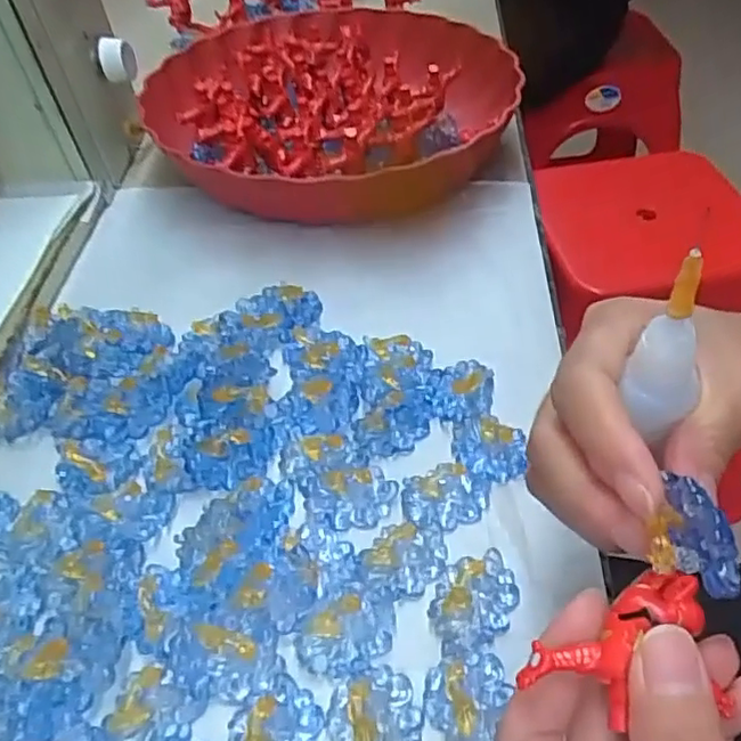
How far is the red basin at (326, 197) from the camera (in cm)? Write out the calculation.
Opposite edges: (140, 116), (524, 77)
Physical span ≈ 26.0 cm
Apparent span = √((524 − 140)² + (116 − 77)²) = 386 px
Focal length ≈ 700 px
Depth = focal length × physical span ÷ apparent span = 700 × 26.0 ÷ 386 = 47.2 cm
